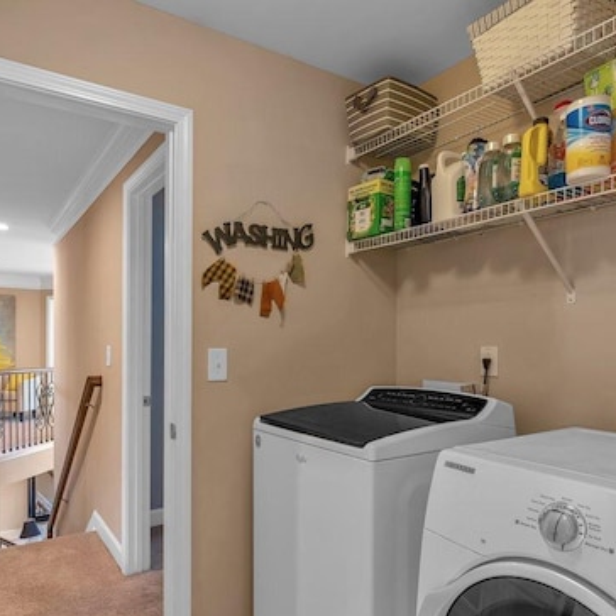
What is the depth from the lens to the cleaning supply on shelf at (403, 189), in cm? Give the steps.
Opposite edges: (403, 157), (403, 229)
Actual span across the view ≈ 27.4 cm
Span in pixels = 229 - 157 = 72 px
Focal length ≈ 500 px
Distance = focal length * actual span / span in pixels = 500 * 27.4 / 72 = 190.3 cm
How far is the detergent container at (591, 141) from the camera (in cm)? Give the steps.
Opposite edges: (588, 96), (589, 183)
Actual span across the view ≈ 22.0 cm
Span in pixels = sqrt((589 - 588)^2 + (183 - 96)^2) = 87 px
Distance = focal length * actual span / span in pixels = 500 * 22.0 / 87 = 126.4 cm
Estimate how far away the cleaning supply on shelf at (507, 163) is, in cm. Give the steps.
Opposite edges: (510, 133), (505, 201)
Actual span across the view ≈ 20.9 cm
Span in pixels = sqrt((510 - 505)^2 + (201 - 133)^2) = 68 px
Distance = focal length * actual span / span in pixels = 500 * 20.9 / 68 = 153.7 cm
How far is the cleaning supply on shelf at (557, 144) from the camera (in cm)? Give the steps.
Opposite edges: (561, 100), (555, 189)
Actual span across the view ≈ 25.4 cm
Span in pixels = sqrt((561 - 555)^2 + (189 - 100)^2) = 89 px
Distance = focal length * actual span / span in pixels = 500 * 25.4 / 89 = 142.7 cm
